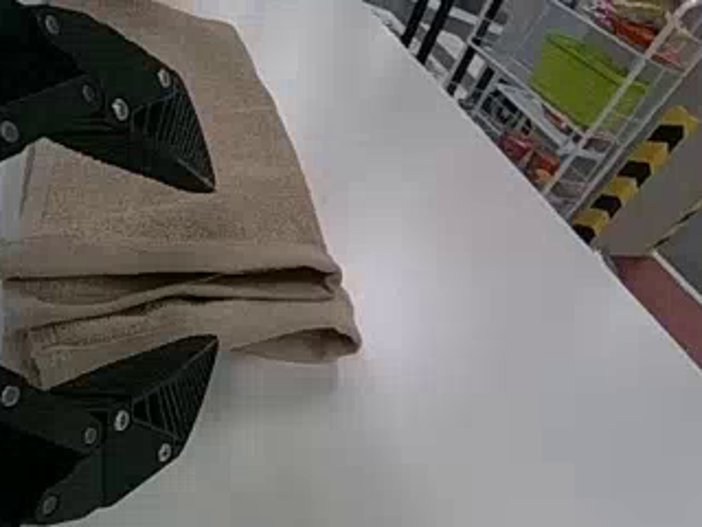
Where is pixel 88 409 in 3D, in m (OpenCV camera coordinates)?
(-0.069, 0.039, 0.131)

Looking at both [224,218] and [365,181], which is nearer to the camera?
[224,218]

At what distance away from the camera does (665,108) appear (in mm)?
1850

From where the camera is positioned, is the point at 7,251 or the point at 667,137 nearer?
the point at 7,251

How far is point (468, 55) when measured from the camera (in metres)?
2.012

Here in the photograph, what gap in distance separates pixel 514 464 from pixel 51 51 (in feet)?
0.892

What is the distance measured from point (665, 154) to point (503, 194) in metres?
1.889

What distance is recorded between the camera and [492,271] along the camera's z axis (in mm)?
397

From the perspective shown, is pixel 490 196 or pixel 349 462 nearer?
pixel 349 462

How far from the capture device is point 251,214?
0.301 metres

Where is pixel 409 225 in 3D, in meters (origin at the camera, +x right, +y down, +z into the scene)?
(0.050, -0.033, 0.401)

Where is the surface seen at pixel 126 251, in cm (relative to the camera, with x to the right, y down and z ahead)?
(-10.9, -0.6, 23.9)

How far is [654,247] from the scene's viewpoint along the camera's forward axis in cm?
263.4

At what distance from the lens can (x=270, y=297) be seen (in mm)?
255

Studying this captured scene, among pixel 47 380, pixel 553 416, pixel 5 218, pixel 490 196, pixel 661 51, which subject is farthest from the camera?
pixel 661 51

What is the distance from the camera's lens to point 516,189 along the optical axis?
54.0 centimetres

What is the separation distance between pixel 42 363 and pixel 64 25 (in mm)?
141

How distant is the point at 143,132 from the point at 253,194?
162mm

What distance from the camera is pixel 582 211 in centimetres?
219.8

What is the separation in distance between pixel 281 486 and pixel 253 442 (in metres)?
0.023

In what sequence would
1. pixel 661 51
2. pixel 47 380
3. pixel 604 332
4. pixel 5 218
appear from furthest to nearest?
1. pixel 661 51
2. pixel 604 332
3. pixel 5 218
4. pixel 47 380

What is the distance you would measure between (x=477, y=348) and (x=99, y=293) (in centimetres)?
22.6

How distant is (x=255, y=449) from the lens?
0.217m
